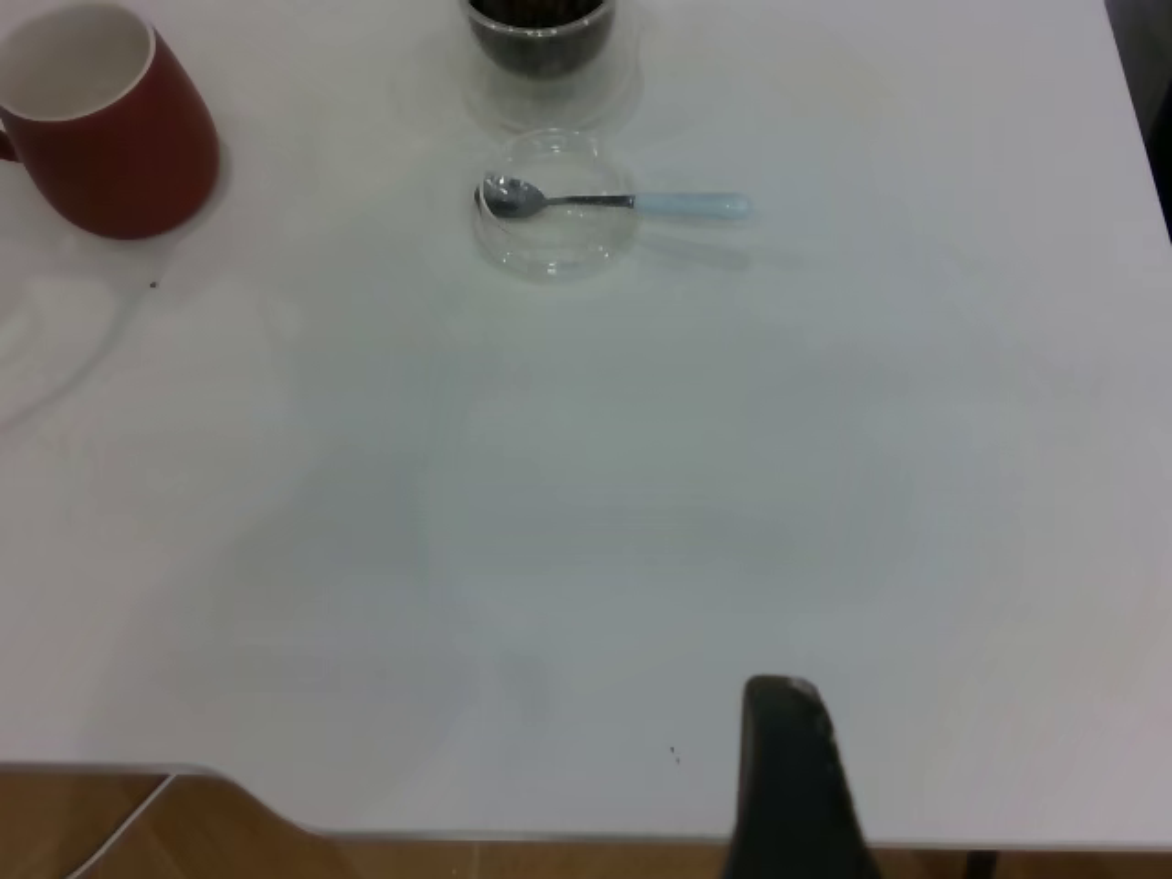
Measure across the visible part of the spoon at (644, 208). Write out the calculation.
Physical size ≈ 14.1 cm
Edge pixels: (477, 194), (747, 217)
Apparent size = √((747 - 477)² + (217 - 194)²) = 271 px
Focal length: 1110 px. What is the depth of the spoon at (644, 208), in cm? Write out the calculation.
Depth = focal length × physical size / apparent size = 1110 × 14.1 / 271 = 57.8 cm
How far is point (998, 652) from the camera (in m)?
0.47
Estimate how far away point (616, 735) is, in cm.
45.7
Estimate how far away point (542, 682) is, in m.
0.47
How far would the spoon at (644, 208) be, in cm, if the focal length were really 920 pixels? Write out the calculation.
Depth = focal length × physical size / apparent size = 920 × 14.1 / 271 = 47.9 cm
